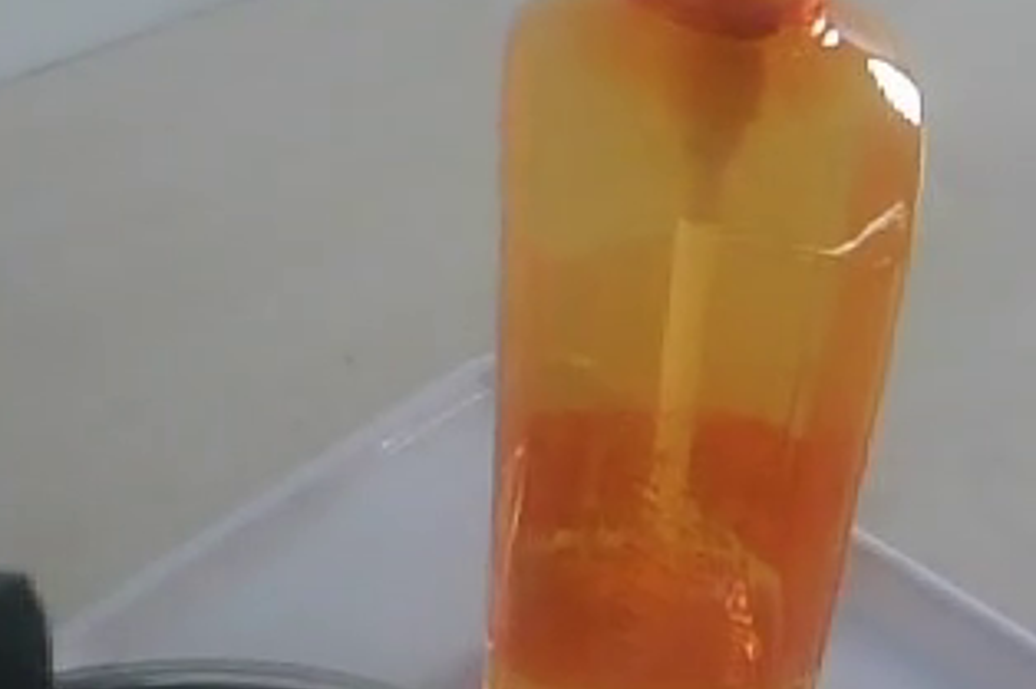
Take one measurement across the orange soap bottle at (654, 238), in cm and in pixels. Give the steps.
True size: about 7.1 cm
Opposite edges: (503, 234), (908, 246)
Size in pixels = sqrt((908 - 503)^2 + (246 - 234)^2) = 405 px
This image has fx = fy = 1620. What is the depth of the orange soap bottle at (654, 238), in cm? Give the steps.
Depth = focal length * true size / size in pixels = 1620 * 7.1 / 405 = 28.4 cm
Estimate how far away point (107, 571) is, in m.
0.448
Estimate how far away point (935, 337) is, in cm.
55.6
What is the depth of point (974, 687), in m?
0.440
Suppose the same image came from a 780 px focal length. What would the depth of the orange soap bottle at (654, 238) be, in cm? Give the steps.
Depth = focal length * true size / size in pixels = 780 * 7.1 / 405 = 13.7 cm
